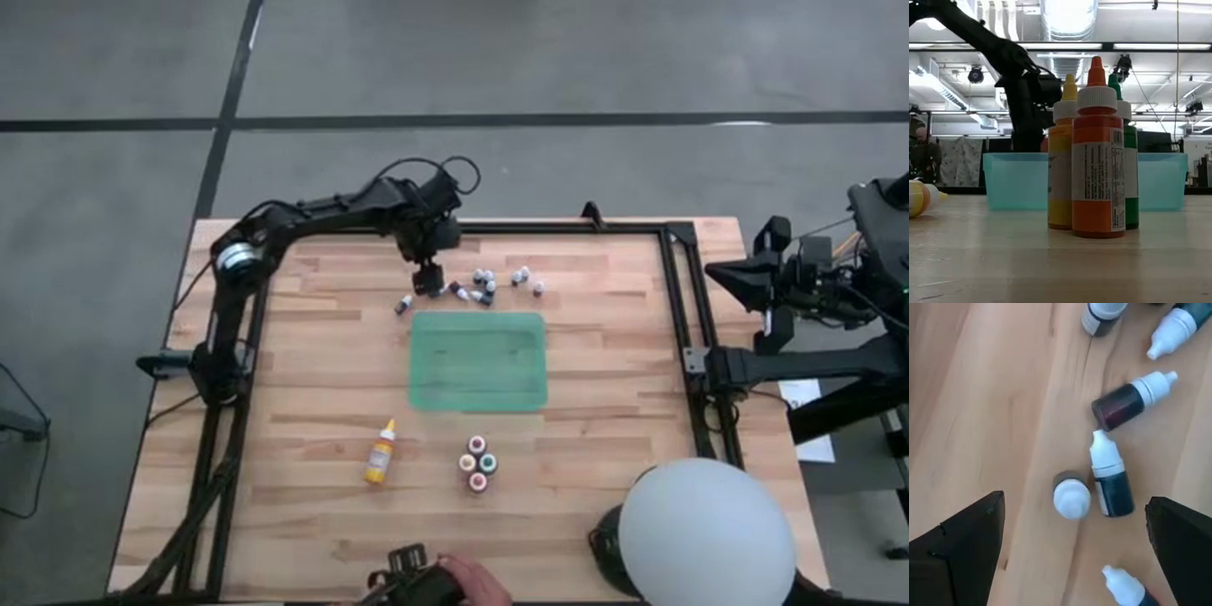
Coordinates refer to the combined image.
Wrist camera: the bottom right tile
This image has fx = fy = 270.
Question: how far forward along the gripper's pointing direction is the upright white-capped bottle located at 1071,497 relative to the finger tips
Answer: 2.2 cm or so.

